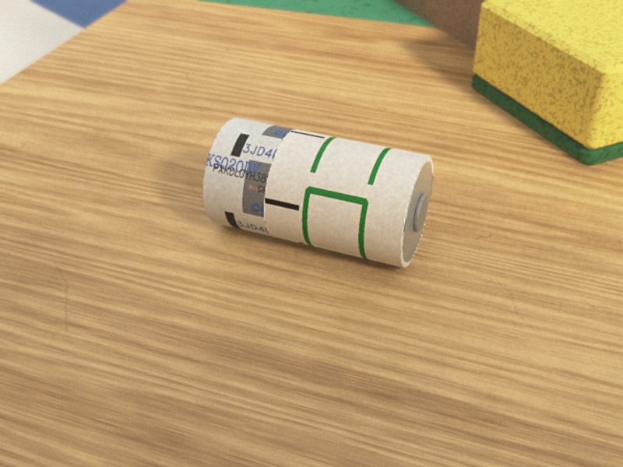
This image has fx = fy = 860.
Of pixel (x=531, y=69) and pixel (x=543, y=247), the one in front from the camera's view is pixel (x=543, y=247).
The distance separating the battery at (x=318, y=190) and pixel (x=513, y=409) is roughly 7.9 centimetres.
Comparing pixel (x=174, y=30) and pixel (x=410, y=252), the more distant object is pixel (x=174, y=30).
